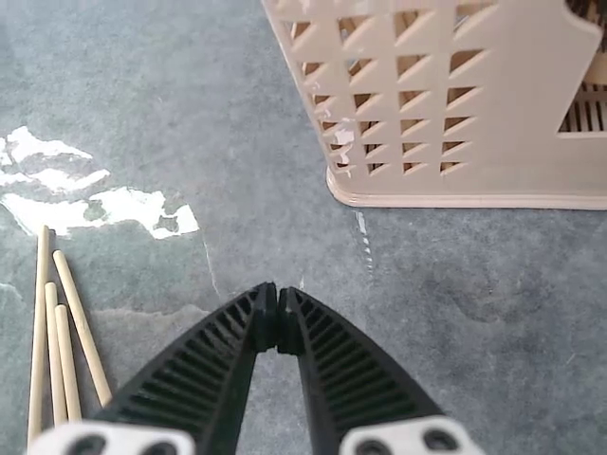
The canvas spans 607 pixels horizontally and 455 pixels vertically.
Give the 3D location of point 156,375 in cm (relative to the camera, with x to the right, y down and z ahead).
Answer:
(-3.3, 3.1, 9.1)

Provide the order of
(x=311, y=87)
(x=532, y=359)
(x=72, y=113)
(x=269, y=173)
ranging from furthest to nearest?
(x=72, y=113)
(x=269, y=173)
(x=532, y=359)
(x=311, y=87)

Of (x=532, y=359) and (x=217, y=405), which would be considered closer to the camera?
(x=217, y=405)

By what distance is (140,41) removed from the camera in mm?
315

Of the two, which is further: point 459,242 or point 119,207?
point 119,207

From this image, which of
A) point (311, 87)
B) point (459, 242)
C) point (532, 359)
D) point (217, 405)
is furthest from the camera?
point (459, 242)

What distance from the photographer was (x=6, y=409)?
0.224m

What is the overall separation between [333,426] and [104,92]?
29.9 centimetres

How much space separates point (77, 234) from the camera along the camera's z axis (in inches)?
10.20

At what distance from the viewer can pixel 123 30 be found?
0.324 metres

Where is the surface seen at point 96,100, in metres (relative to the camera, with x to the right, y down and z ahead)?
(-0.152, -0.089, 0.301)

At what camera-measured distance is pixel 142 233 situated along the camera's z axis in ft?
0.813

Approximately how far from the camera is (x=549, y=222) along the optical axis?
0.196 m

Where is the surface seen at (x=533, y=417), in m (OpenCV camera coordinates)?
(0.087, 0.075, 0.169)

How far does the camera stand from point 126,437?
0.235 feet

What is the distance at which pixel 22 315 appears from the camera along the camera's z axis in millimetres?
245

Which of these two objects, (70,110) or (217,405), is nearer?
(217,405)

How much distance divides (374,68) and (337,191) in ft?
0.310

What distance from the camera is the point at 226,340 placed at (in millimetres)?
106

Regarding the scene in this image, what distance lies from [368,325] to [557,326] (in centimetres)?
7.8

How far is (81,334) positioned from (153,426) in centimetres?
18.0

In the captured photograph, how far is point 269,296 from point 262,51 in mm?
204

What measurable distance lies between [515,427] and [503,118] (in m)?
0.119
